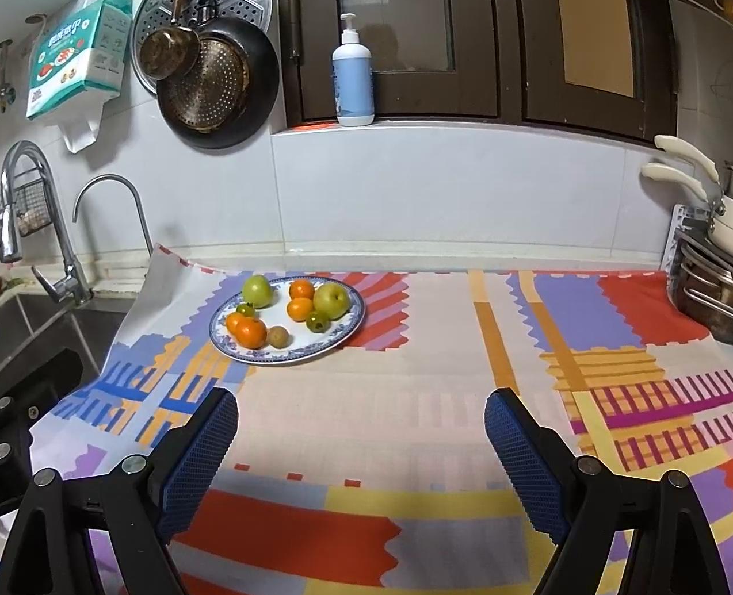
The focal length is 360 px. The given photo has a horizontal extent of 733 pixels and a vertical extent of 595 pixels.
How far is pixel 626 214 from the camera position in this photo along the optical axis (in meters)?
0.49

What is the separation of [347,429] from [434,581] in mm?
165

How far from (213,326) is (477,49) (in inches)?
23.36

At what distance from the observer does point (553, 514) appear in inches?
2.41

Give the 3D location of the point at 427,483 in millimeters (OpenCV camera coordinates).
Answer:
(51, 153, 260)

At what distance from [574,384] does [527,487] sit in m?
0.33

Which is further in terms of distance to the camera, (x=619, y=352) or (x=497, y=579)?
(x=619, y=352)

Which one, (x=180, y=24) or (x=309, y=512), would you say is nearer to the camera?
(x=309, y=512)

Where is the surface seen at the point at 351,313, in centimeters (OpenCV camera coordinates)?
(-2.0, 2.1, 47.6)

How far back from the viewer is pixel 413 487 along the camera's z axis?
0.26 meters

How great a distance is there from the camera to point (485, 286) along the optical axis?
54.2 centimetres

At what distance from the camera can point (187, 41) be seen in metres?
0.37

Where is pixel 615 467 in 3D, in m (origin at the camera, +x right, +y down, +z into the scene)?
(0.228, 0.156, 0.237)

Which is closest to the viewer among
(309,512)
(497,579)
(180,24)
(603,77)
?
(497,579)

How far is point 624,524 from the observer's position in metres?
0.05

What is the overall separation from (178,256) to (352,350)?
38.0cm

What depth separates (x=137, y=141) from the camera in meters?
0.52

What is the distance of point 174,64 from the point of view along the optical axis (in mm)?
380

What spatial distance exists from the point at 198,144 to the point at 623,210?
0.73 m

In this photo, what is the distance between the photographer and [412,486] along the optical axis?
0.851 feet

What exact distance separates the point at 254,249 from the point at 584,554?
0.63 meters

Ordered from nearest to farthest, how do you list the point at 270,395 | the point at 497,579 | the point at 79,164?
the point at 497,579 < the point at 270,395 < the point at 79,164
